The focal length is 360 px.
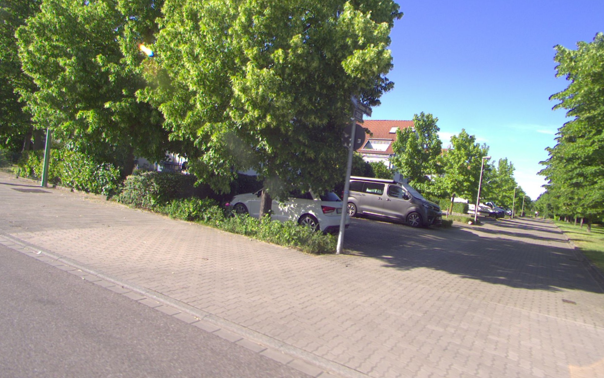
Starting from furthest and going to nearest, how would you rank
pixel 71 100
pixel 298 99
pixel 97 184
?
pixel 97 184 > pixel 71 100 > pixel 298 99

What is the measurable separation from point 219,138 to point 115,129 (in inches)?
214

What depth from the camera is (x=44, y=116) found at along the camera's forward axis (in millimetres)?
11024

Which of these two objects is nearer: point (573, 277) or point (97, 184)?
point (573, 277)

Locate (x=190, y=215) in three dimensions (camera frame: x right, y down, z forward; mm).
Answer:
(-3154, 736, 10490)

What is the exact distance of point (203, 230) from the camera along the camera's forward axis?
898 centimetres

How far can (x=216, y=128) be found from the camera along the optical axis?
24.9 ft

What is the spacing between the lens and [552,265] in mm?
10636

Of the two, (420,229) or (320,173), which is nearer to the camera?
(320,173)

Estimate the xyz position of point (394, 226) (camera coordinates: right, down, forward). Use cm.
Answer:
(400, 155, 1560)

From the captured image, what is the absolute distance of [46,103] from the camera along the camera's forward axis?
10.7m

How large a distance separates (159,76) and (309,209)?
192 inches

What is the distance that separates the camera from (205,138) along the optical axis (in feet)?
28.9

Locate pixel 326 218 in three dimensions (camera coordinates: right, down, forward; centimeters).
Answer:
(67, 77, 991)

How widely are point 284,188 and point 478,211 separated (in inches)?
1509

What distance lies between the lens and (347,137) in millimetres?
8369

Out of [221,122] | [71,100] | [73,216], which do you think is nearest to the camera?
[221,122]

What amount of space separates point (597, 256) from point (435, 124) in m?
9.66

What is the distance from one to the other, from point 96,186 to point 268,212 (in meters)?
7.03

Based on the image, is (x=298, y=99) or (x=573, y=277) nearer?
(x=298, y=99)

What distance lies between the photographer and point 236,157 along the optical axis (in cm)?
963

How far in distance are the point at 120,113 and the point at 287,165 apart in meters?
5.02

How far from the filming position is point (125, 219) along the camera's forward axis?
30.8 ft
